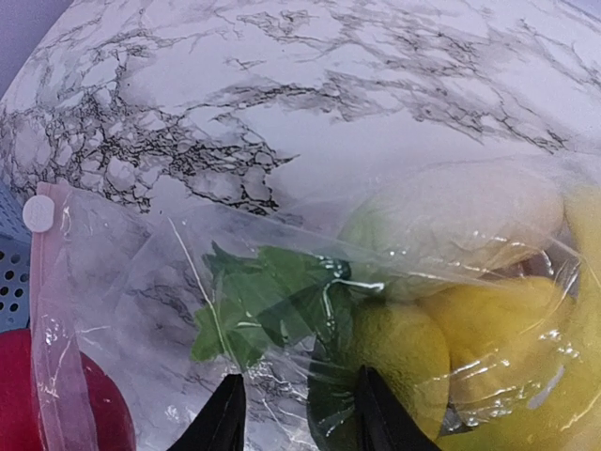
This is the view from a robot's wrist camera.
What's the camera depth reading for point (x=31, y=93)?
31 cm
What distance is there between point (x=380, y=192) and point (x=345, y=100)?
7 cm
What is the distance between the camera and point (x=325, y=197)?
19 cm
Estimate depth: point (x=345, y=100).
20 cm
